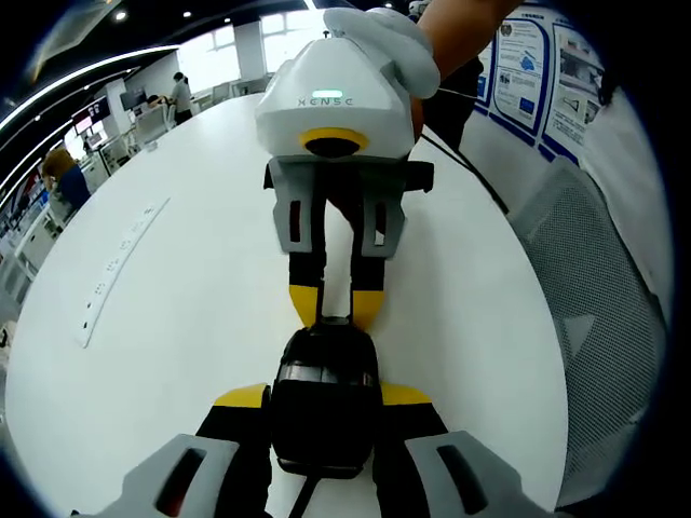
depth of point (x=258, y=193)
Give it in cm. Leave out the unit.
31.1
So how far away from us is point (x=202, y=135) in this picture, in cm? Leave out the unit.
59.7
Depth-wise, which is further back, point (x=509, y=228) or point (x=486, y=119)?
point (x=486, y=119)
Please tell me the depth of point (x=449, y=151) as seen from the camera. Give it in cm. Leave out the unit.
43.2
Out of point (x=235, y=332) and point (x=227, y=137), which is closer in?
point (x=235, y=332)
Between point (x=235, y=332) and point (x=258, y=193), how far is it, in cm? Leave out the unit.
21.4
